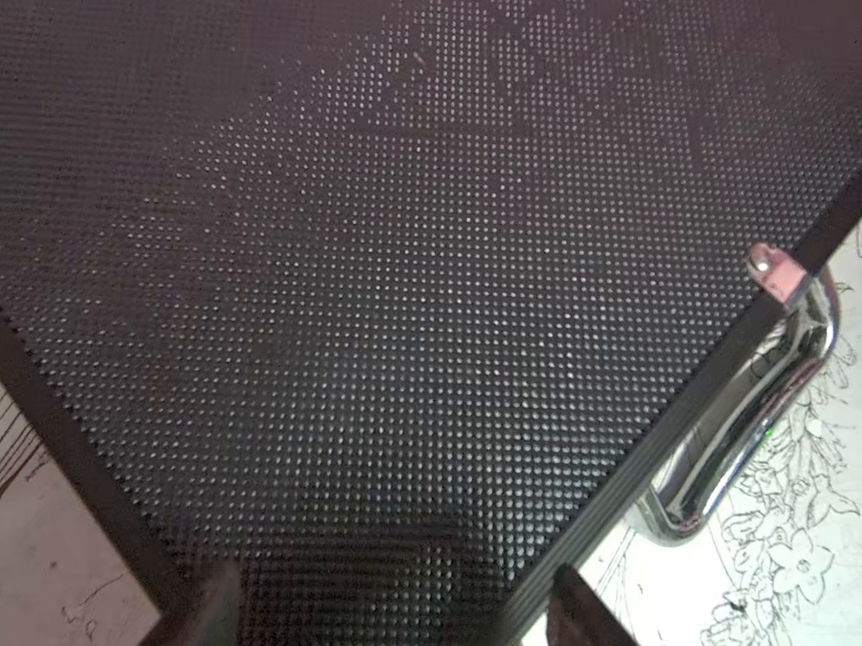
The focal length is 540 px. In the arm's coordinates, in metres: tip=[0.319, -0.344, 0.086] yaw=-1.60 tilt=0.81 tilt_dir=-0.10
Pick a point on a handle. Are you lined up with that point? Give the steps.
Handle: pixel (676, 507)
Where the gripper would land if lowered straight down: (391, 585)
Error right in the image ≈ 0.097 m
Error up in the image ≈ 0.011 m
Image right, in the arm's axes = (cos(yaw), sin(yaw)) = (cos(-1.60), sin(-1.60)) = (-0.029, -1.000)
Image up, in the arm's axes = (-sin(yaw), cos(yaw)) = (1.000, -0.029)
Move = error right * image right + error up * image up = 0.097 * (-0.029, -1.000) + 0.011 * (1.000, -0.029) = (0.008, -0.097) m
New position = tip + move = (0.319, -0.344) + (0.008, -0.097) = (0.327, -0.441) m
Length of the move = sqrt(0.008^2 + (-0.097)^2) = 0.097 m
Lined up (within 0.02 m)? 0.097 >= 0.02, so no
